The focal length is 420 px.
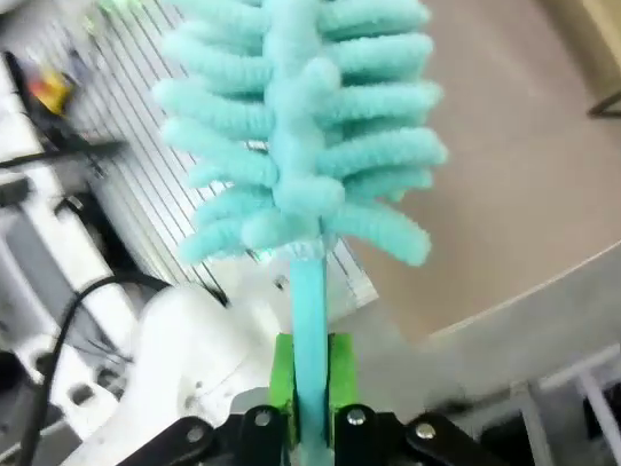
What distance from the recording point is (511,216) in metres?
0.573

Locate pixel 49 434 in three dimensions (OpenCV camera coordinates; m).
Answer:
(-0.879, 0.668, 1.081)

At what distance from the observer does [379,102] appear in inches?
3.63

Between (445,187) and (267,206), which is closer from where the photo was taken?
(267,206)

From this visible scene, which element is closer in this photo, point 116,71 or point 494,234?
point 494,234

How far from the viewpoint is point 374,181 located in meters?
0.100

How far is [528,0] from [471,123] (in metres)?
0.216

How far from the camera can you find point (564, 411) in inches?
55.70

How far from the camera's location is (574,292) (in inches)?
50.21

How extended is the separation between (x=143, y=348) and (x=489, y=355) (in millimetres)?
1415

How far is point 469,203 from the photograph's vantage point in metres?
0.585

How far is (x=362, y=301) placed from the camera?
82.0 centimetres

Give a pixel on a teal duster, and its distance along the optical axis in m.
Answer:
(296, 117), 0.091 m

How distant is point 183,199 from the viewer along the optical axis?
2.814ft

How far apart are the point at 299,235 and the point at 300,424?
60 mm

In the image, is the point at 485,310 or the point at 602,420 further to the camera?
the point at 602,420

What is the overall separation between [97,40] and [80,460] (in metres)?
0.849

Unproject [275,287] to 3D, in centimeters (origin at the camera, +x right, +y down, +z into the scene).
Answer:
(-5.6, 8.8, 66.2)
